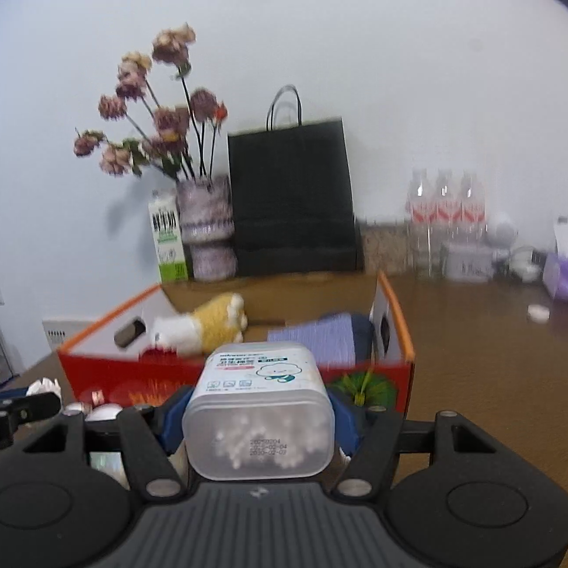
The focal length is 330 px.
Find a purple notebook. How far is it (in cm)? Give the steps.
Pixel: (316, 336)
Edge pixels: (267, 340), (374, 340)
Size in pixels = 374 − 267 = 107 px
Physical size ≈ 12.0 cm
Depth = focal length × physical size ÷ size in pixels = 330 × 12.0 ÷ 107 = 37.0 cm
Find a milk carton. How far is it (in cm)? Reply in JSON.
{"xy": [168, 240], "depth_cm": 76.0}
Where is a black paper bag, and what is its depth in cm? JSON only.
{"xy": [294, 197], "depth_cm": 62.5}
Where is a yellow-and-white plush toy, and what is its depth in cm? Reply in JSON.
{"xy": [212, 328], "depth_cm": 37.4}
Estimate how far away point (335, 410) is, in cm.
11.0
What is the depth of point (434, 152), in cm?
59.1
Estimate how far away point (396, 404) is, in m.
0.216
